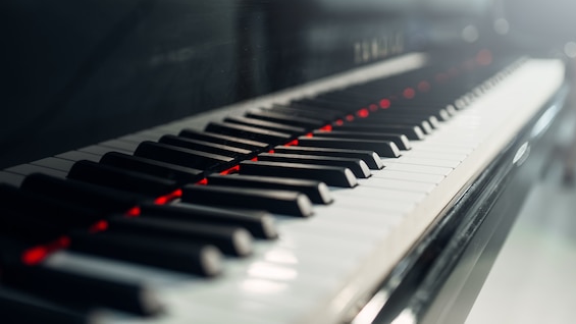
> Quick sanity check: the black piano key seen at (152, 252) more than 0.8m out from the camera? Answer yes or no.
no
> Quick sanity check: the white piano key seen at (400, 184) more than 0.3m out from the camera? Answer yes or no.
yes
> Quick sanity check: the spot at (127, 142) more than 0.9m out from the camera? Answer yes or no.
no
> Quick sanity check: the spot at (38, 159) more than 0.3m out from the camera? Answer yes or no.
yes
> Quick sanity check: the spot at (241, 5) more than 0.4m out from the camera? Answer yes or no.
yes
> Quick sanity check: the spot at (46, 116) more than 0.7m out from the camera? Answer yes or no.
no
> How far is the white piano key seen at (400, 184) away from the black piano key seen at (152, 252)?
The 3D distance between the white piano key seen at (400, 184) and the black piano key seen at (152, 252) comes to 0.194m.
